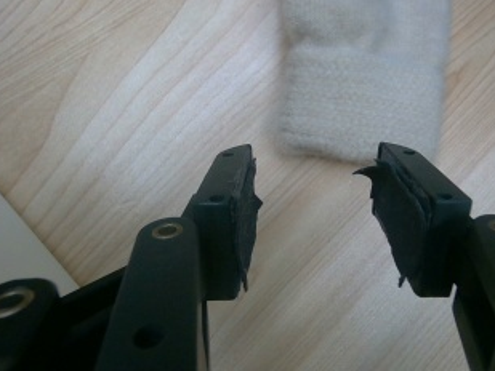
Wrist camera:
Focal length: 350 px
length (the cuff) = 7.9 centimeters
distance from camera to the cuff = 17.6 centimeters
